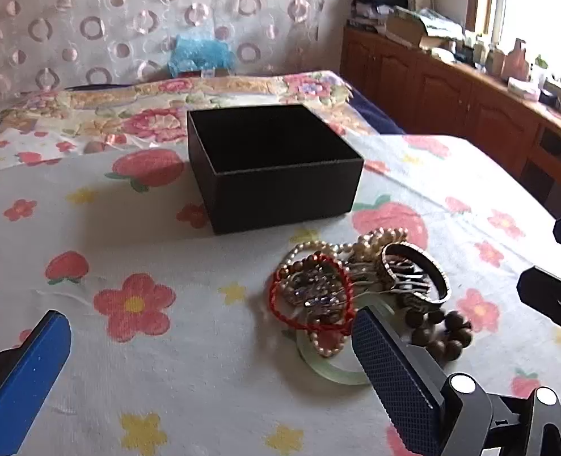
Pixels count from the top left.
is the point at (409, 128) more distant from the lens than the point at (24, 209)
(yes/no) yes
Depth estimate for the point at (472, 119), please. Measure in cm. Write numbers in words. one hundred thirty-four centimetres
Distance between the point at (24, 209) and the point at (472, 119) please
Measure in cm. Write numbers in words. one hundred sixty-one centimetres
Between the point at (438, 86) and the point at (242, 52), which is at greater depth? the point at (242, 52)
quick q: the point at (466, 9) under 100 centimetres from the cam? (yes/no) no
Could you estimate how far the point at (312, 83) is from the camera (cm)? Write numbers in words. one hundred forty centimetres
